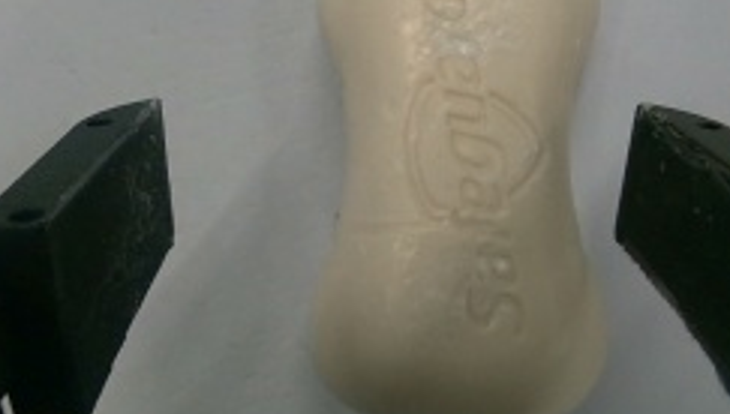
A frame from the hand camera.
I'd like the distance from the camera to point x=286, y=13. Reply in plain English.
The camera is 0.140 metres from point x=286, y=13.
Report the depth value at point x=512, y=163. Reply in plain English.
About 0.107 metres from the camera.
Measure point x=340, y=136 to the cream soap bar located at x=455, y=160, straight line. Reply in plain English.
~0.038 metres
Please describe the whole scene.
A smooth, cream-coloured bar with a narrowed middle and raised or engraved lettering lies on a plain, pale surface. A dark gripper jaw is visible on either side of it, and the top of the bar extends beyond the edge of the picture. Soft shadows fall across the surface.
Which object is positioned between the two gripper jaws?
A cream-coloured bar with embossed lettering is between the two jaws.
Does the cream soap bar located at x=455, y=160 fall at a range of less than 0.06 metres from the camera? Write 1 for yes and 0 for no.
0
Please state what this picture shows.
The picture shows a cream-coloured bar, apparently soap, with embossed lettering, lying on a pale surface between two dark gripper jaws.
